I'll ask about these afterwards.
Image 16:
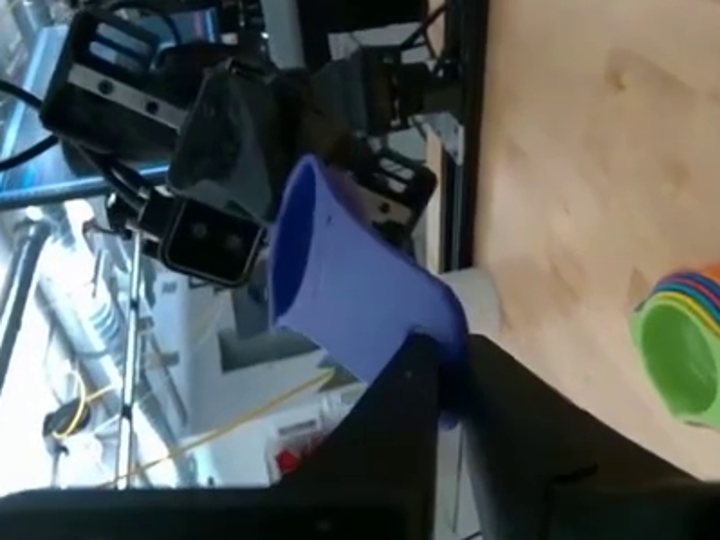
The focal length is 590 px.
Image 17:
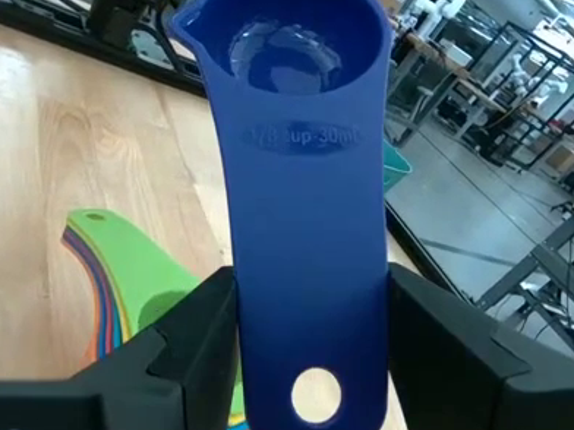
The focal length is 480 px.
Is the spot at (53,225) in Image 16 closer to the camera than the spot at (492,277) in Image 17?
No.
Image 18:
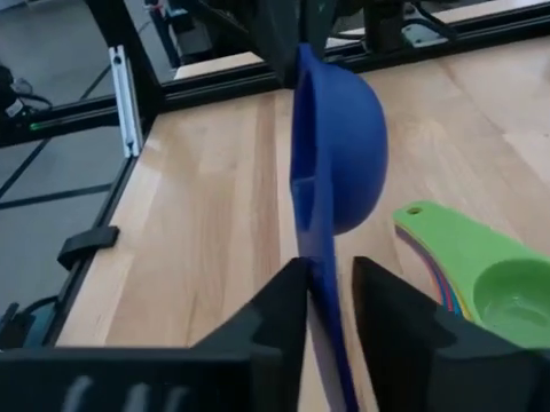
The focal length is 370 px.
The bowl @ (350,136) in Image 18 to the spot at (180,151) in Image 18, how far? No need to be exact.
Approx. 0.4 metres.
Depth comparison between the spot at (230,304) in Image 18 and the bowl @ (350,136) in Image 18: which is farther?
The spot at (230,304) in Image 18.
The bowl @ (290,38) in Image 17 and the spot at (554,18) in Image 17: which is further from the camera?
The spot at (554,18) in Image 17.
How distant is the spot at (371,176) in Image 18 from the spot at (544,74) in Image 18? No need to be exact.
Approx. 0.4 metres.
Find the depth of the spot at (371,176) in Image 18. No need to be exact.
Approx. 0.1 metres.
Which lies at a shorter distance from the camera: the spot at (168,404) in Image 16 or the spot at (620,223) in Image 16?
The spot at (620,223) in Image 16.
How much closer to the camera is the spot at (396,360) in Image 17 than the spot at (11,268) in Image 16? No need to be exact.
4.4 metres.
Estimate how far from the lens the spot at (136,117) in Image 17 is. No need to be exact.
Approx. 0.5 metres.
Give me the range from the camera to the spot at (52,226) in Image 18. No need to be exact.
Approx. 1.9 metres.
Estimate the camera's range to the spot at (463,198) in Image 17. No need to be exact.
Approx. 4.5 metres.
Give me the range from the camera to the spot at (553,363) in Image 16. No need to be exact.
Approx. 0.6 metres.
